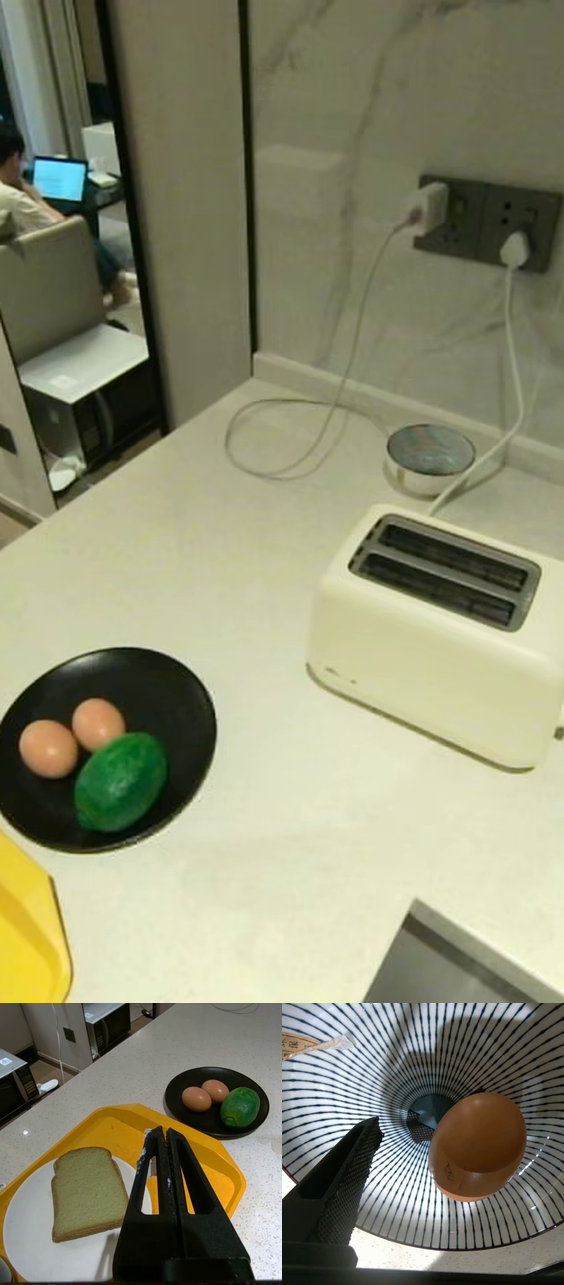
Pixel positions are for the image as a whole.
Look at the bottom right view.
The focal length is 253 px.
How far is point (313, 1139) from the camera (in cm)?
14.8
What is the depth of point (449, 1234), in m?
0.17
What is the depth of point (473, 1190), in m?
0.12
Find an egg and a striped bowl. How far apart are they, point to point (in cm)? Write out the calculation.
Egg: at (477, 1146), depth ≈ 10.3 cm
Striped bowl: at (318, 1081), depth ≈ 13.3 cm
Offset across the image ≈ 8.8 cm
Depth offset = 13.3 − 10.3 = 3.0 cm
Straight-line distance = √(offset across the image² + depth offset²) = √(8.8² + 3.0²) = 9.3 cm
